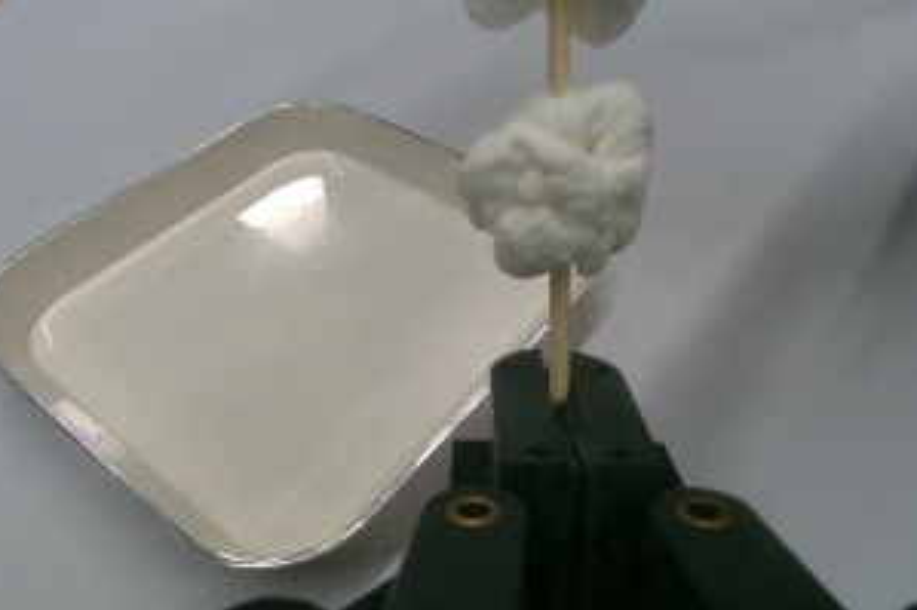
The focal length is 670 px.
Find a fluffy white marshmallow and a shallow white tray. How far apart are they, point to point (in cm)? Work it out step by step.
Fluffy white marshmallow: at (556, 170), depth ~ 8.6 cm
Shallow white tray: at (253, 329), depth ~ 20.7 cm
Offset across the image ~ 8.2 cm
Depth offset = 20.7 - 8.6 = 12.1 cm
Straight-line distance = sqrt(offset across the image**2 + depth offset**2) = sqrt(8.2**2 + 12.1**2) = 14.6 cm
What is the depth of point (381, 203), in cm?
24.4
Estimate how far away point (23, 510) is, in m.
0.172
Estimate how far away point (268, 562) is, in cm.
14.4
